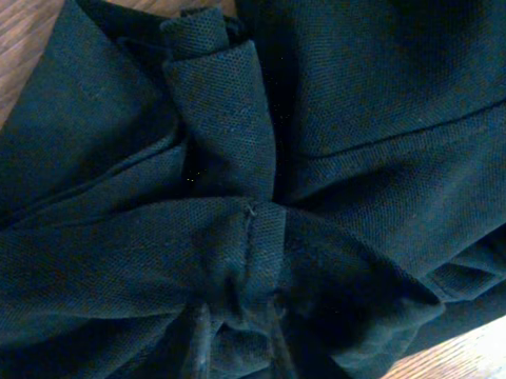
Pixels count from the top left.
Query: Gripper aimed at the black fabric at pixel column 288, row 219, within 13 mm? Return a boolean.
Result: false
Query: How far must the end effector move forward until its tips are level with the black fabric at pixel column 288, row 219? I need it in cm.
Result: approximately 1.8 cm
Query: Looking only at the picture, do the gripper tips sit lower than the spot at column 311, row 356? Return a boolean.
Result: false
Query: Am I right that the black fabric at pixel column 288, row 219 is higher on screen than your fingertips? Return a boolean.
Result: true
